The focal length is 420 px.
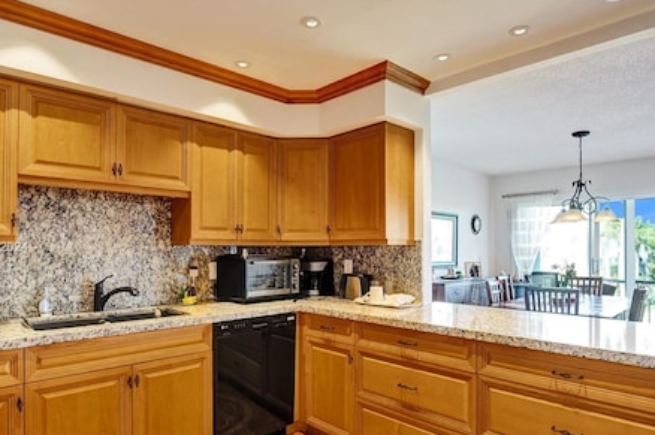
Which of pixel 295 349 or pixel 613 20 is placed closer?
pixel 613 20

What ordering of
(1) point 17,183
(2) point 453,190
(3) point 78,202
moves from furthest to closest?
(2) point 453,190 > (3) point 78,202 > (1) point 17,183

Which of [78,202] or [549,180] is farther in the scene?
[549,180]

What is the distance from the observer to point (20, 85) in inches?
86.3

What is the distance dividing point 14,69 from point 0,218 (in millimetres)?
750

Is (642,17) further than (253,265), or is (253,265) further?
(253,265)

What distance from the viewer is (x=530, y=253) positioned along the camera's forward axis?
696 cm

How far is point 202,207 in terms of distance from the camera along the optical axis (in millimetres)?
2895

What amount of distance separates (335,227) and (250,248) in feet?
2.44

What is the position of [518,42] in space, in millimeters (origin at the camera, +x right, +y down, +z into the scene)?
(1119, -1018, 2587)

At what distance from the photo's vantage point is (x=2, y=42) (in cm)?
209

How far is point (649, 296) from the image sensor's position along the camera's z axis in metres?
5.84

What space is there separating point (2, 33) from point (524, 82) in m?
3.30

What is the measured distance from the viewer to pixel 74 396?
198cm

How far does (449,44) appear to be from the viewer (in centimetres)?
261

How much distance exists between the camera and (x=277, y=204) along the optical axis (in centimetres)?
330

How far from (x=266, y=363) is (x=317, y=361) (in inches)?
14.1

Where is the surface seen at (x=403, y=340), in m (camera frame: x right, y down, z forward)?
(0.44, 0.71, 2.39)

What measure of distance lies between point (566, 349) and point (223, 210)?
87.9 inches

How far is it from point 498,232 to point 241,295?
5727 millimetres

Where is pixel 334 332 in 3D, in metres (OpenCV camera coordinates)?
(0.04, 0.78, 2.79)

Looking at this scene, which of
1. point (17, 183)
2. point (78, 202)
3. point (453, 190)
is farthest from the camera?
point (453, 190)

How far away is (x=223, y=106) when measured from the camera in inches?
117
